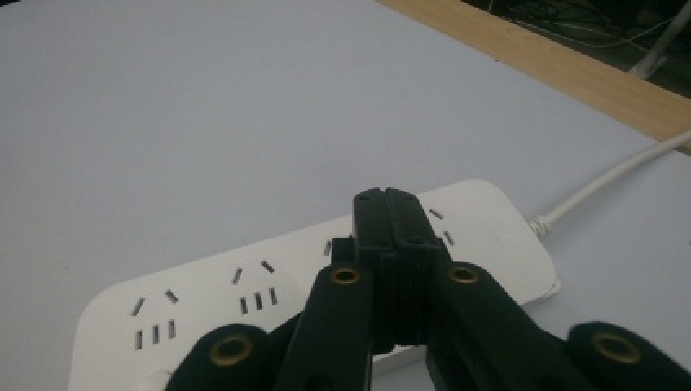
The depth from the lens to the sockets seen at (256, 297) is 0.15 m.
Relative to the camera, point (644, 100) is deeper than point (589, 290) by 0.10 m.
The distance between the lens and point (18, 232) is 0.21 m.
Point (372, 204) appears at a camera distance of 0.09 m.
